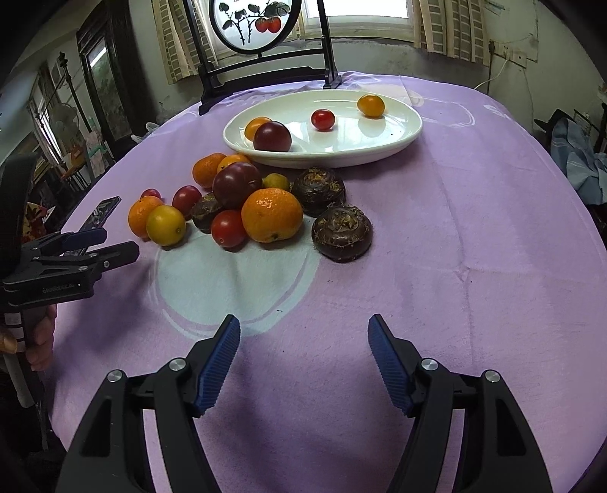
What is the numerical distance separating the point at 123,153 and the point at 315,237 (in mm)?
1970

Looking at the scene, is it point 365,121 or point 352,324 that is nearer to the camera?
point 352,324

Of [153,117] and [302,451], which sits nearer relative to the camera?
[302,451]

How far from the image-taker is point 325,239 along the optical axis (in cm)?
15.1

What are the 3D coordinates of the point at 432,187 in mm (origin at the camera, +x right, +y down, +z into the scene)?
(120, -67, 189)

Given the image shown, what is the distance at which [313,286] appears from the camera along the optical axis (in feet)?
0.491

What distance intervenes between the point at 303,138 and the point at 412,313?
244 mm

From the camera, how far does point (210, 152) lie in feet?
0.998

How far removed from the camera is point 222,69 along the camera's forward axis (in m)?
0.444

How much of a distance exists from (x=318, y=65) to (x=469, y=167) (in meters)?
1.069

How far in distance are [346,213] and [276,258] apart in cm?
5.9

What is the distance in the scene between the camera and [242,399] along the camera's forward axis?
11.1cm

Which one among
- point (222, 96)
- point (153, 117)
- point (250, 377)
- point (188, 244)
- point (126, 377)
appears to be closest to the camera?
point (126, 377)

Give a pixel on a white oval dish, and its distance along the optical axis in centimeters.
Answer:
[398, 140], 18.4 centimeters

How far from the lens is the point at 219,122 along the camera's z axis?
15.22 inches

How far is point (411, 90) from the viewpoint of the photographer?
0.363 m

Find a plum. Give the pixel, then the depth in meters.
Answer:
(236, 185), 0.161 meters

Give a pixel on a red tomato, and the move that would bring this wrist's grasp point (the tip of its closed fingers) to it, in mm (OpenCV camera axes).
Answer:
[323, 120], offset (22, -212, 130)

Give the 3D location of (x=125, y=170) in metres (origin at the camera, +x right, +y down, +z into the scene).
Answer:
(-0.375, -0.184, 0.357)

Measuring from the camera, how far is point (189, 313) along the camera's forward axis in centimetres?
14.9
